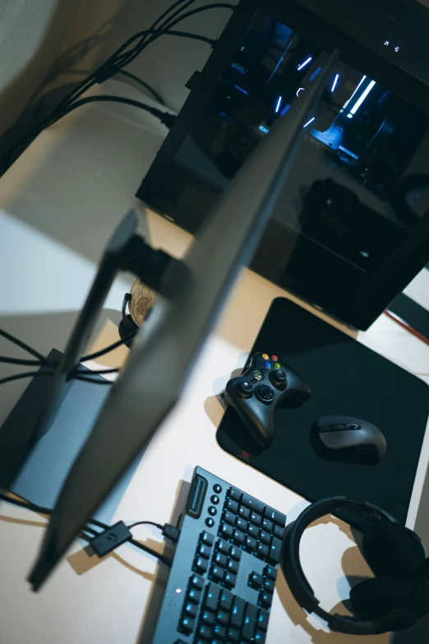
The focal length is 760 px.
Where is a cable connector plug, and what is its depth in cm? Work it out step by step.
Location: (111, 539)
Edges: (94, 549), (128, 528)
Apparent size = sqrt((128 - 94)^2 + (549 - 528)^2) = 40 px
Actual size: about 4.9 cm
Depth = focal length * actual size / apparent size = 760 * 4.9 / 40 = 93.1 cm
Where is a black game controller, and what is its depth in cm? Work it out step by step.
Location: (264, 394)
Edges: (247, 430), (280, 360)
Apparent size = sqrt((280 - 247)^2 + (430 - 360)^2) = 77 px
Actual size: about 11.0 cm
Depth = focal length * actual size / apparent size = 760 * 11.0 / 77 = 108.6 cm
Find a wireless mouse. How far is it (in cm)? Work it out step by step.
Location: (352, 437)
Edges: (316, 425), (386, 450)
Apparent size = sqrt((386 - 316)^2 + (450 - 425)^2) = 74 px
Actual size: about 10.8 cm
Depth = focal length * actual size / apparent size = 760 * 10.8 / 74 = 110.9 cm
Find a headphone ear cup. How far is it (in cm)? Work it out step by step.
Location: (379, 596)
Edges: (352, 605), (414, 583)
Apparent size = sqrt((414 - 352)^2 + (605 - 583)^2) = 66 px
Actual size: about 8.6 cm
Depth = focal length * actual size / apparent size = 760 * 8.6 / 66 = 99.0 cm
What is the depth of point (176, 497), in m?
0.98
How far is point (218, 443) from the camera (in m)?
1.05
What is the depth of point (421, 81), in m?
1.01
